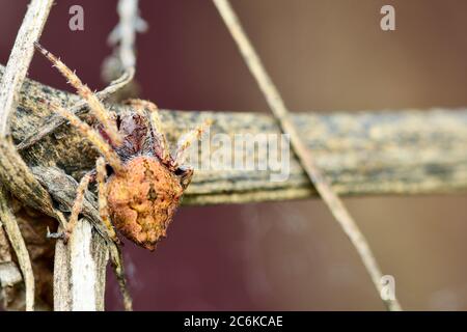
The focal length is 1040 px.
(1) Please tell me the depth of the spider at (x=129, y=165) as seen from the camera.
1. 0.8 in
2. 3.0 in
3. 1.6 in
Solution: 2
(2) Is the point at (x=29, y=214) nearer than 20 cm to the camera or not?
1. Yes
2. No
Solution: 1
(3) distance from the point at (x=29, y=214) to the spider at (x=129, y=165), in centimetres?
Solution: 0.8 cm
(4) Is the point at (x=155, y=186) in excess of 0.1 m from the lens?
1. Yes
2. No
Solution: 2
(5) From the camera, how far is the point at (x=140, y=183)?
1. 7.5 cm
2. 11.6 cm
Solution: 1
